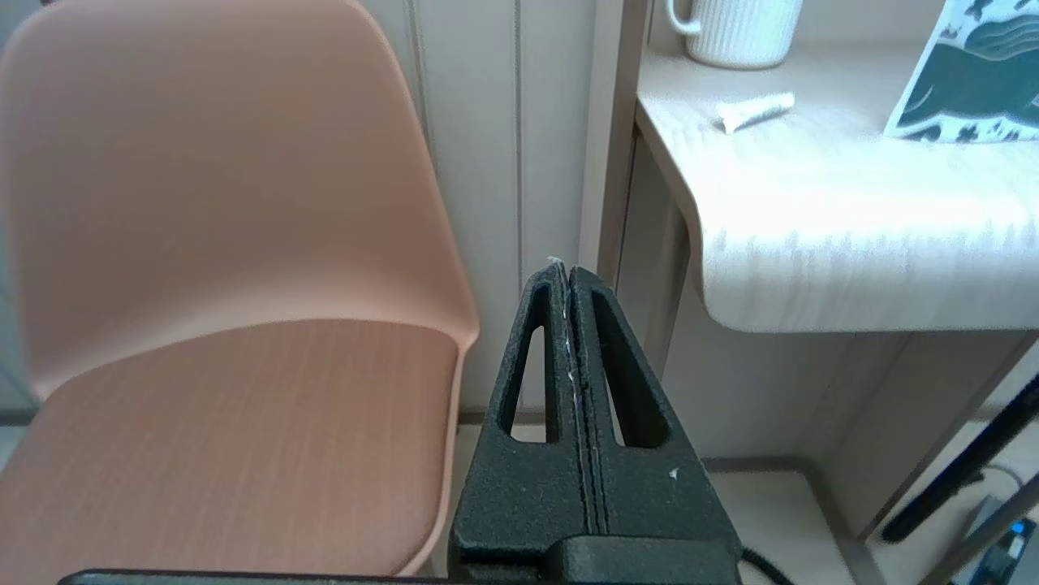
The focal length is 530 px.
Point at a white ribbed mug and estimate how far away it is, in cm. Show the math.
Position in the image: (737, 29)
Opposite edges: (683, 34), (792, 34)
Span in pixels = 792 - 683 = 109 px
Real span: about 9.3 cm
Depth = focal length * real span / span in pixels = 530 * 9.3 / 109 = 45.2 cm
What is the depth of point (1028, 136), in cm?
34.6
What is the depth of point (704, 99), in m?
0.414
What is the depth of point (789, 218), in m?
0.288
